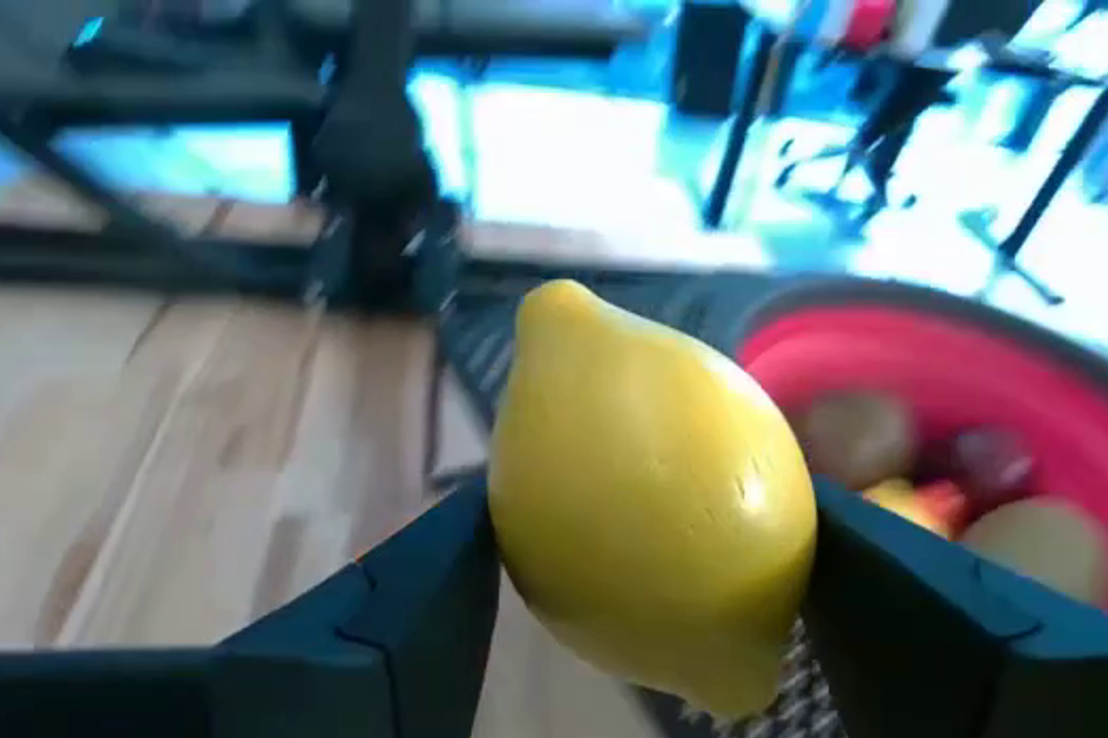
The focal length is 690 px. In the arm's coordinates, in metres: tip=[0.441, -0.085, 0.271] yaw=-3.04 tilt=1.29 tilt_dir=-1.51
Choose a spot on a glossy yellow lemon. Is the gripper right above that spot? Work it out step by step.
Glossy yellow lemon: pixel (652, 504)
Where the gripper would land: (655, 495)
Gap right in the image ≈ -0.006 m
Gap up in the image ≈ -0.020 m
Image right, in the arm's axes = (cos(yaw), sin(yaw)) = (cos(-3.04), sin(-3.04)) = (-0.995, -0.101)
Image up, in the arm's axes = (-sin(yaw), cos(yaw)) = (0.101, -0.995)
Move = gap right * image right + gap up * image up = -0.006 * (-0.995, -0.101) + (-0.020) * (0.101, -0.995) = (0.004, 0.021) m
New position = tip + move = (0.441, -0.085) + (0.004, 0.021) = (0.445, -0.064) m
Length of the move = sqrt(0.004^2 + 0.021^2) = 0.021 m
Lined up (within 0.02 m)? 0.021 >= 0.02, so no
